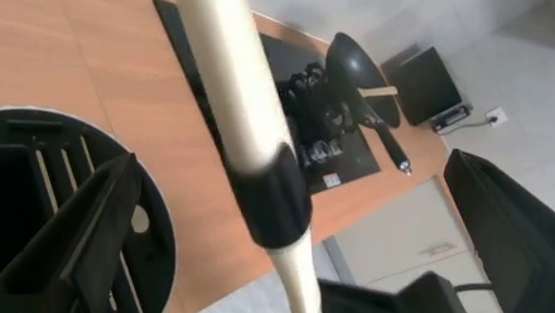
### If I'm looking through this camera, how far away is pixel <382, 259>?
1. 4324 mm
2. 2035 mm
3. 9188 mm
2

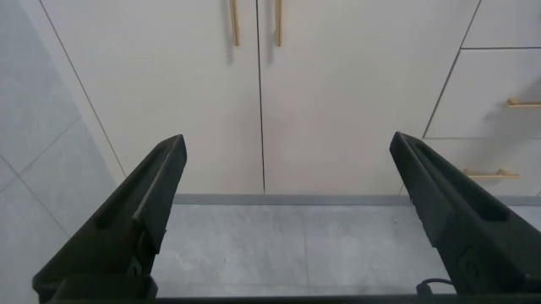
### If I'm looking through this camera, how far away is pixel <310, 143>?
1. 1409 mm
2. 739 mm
2

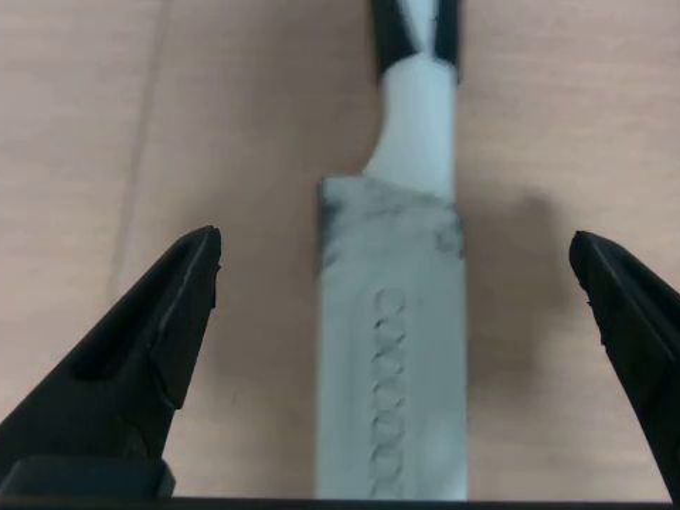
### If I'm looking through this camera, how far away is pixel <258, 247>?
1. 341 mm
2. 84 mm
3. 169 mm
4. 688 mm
3

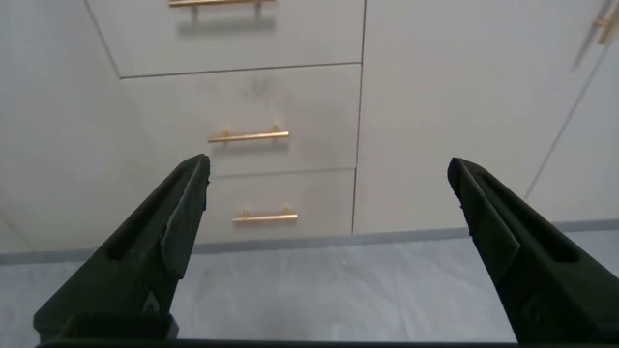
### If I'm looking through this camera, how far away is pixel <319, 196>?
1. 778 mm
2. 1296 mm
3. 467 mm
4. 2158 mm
1

